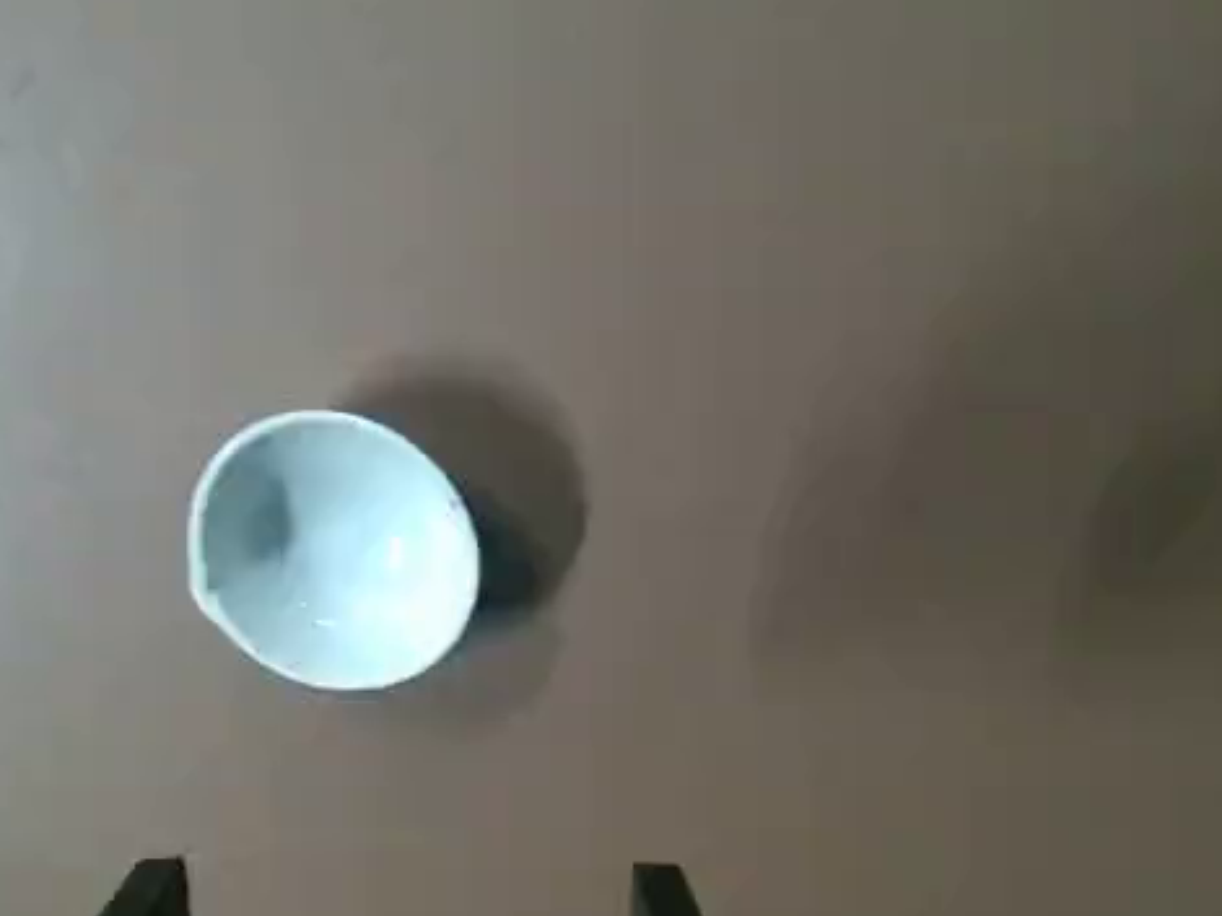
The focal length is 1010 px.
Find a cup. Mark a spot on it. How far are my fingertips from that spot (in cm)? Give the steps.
Where the fingertips would meet: pixel (415, 893), depth ≈ 15.6 cm
Cup: pixel (335, 554), depth ≈ 24.1 cm
Forward = object depth - fingertip depth = 24.1 - 15.6 = 8.5 cm
Right of the fingertips ≈ -2.4 cm
Down from the fingertips ≈ -5.2 cm
Total distance = √(forward² + right² + down²) = √(8.5² + (-2.4)² + (-5.2)²) = 10.2 cm
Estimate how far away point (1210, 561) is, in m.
0.214
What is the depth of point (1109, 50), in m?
0.184
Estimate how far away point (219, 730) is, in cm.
27.4
